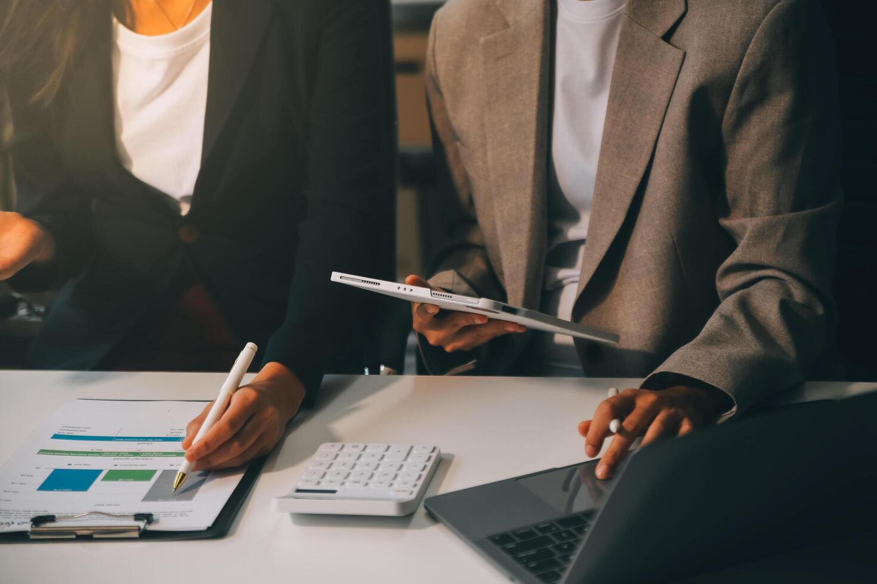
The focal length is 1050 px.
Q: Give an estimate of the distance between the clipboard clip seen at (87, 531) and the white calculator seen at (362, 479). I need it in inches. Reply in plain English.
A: The 3D distance between the clipboard clip seen at (87, 531) and the white calculator seen at (362, 479) comes to 8.6 inches.
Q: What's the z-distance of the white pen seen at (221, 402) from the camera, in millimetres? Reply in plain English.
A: The white pen seen at (221, 402) lies at roughly 931 millimetres from the camera.
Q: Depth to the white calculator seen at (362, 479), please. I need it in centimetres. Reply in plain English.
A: The z-distance from the camera to the white calculator seen at (362, 479) is 85.8 centimetres.
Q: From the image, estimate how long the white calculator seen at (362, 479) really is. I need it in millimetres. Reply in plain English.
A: The object referred to as the white calculator seen at (362, 479) is roughly 137 millimetres long.
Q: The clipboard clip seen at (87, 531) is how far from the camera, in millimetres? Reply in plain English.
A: Seen from the camera, the clipboard clip seen at (87, 531) lies at a depth of 816 millimetres.
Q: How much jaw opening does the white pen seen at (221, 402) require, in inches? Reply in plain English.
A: A grasp on the white pen seen at (221, 402) requires a jaw opening of about 0.4 inches.
